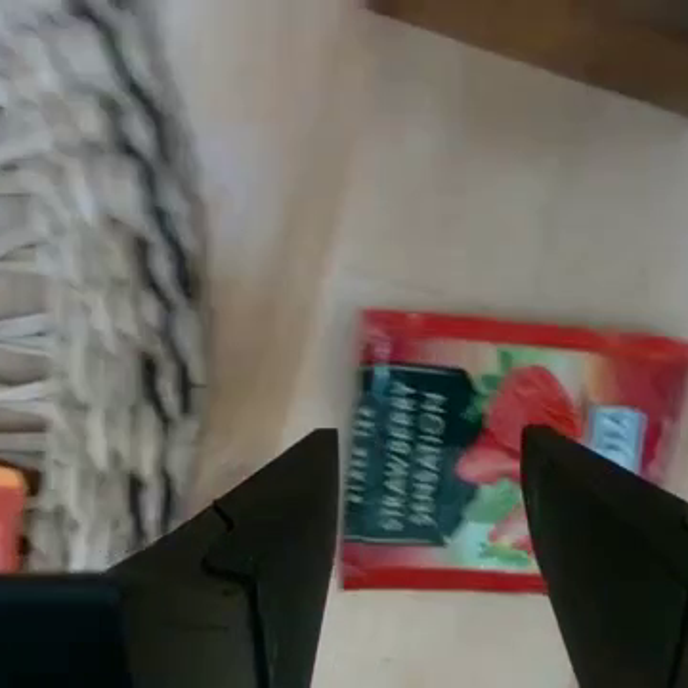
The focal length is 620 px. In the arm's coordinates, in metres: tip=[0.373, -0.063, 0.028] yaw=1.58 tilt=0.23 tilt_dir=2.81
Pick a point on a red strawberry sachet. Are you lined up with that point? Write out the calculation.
Red strawberry sachet: pixel (471, 379)
Spot straight below the gripper: (414, 418)
Offset right in the image ≈ 0.013 m
Offset up in the image ≈ 0.009 m
Image right, in the arm's axes = (cos(yaw), sin(yaw)) = (cos(1.58), sin(1.58)) = (-0.009, 1.000)
Image up, in the arm's axes = (-sin(yaw), cos(yaw)) = (-1.000, -0.009)
Move = offset right × image right + offset up × image up = 0.013 × (-0.009, 1.000) + 0.009 × (-1.000, -0.009) = (-0.009, 0.013) m
Target = tip + move = (0.373, -0.063) + (-0.009, 0.013) = (0.364, -0.050) m
Distance to move = √((-0.009)² + 0.013²) = 0.016 m
Lined up (within 0.02 m)? 0.016 < 0.02, so yes
